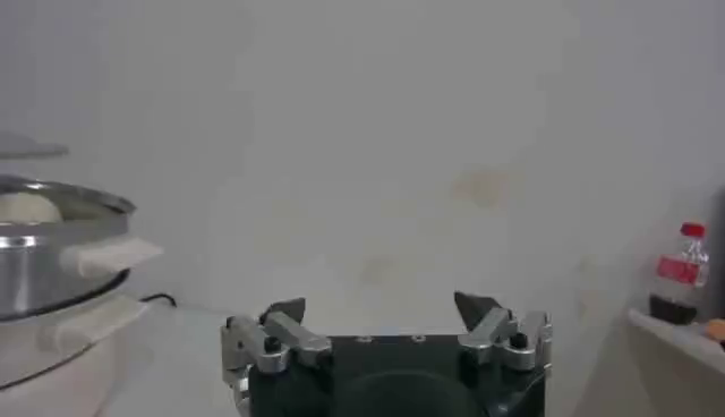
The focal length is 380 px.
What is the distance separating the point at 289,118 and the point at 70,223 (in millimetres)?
394

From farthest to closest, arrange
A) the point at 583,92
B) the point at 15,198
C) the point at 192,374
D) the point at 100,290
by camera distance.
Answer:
the point at 583,92 > the point at 192,374 > the point at 15,198 > the point at 100,290

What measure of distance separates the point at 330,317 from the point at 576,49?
0.62 metres

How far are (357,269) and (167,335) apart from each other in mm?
325

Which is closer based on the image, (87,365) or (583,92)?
(87,365)

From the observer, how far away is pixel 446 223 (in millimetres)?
650

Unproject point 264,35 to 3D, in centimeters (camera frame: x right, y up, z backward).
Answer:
(-17.3, 30.4, -63.1)

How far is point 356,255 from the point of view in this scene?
2.184 ft

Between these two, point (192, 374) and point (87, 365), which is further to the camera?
point (192, 374)

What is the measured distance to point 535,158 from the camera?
0.63m

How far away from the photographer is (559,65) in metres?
0.61

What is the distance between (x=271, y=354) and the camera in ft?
0.41

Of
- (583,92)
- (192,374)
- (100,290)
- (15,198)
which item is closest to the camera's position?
(100,290)

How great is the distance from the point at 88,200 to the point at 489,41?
62.2cm

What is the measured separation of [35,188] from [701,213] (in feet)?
3.25

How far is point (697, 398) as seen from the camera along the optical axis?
2.145 feet

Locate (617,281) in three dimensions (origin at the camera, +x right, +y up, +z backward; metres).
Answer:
(0.435, -0.114, -0.644)

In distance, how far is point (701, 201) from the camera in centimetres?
62.1

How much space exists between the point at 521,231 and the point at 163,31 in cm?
70.9

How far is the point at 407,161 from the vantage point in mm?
640

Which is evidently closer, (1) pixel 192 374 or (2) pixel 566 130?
(1) pixel 192 374

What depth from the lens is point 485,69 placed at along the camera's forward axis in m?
0.62

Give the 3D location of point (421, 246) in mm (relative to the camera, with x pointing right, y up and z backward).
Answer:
(96, -53, -657)
